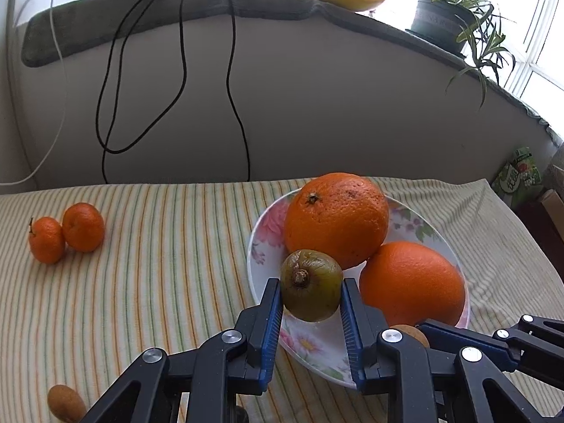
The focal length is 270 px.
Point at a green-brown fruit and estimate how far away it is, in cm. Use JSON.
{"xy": [311, 285], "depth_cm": 10.5}
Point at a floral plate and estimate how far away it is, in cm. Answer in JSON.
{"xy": [259, 233], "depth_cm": 18.0}
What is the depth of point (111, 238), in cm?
17.2
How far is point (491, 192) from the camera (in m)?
0.390
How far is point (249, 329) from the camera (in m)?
0.083
